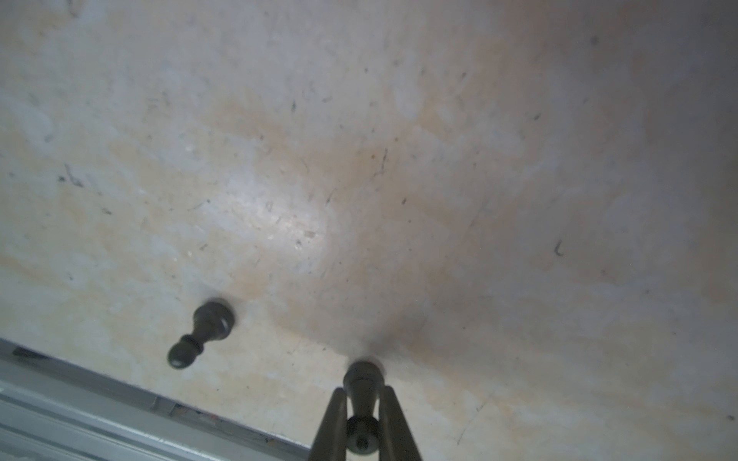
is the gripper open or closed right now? closed around something
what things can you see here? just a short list two dark pawns, gripper fingers, a scuffed pale surface, a metal rail
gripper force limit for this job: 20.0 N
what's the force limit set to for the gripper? the gripper force limit is 20.0 N.
Is the table at (519,199) more than 4 cm from where the picture was taken? Return a boolean. True
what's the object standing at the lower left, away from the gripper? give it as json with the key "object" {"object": "dark chess pawn"}
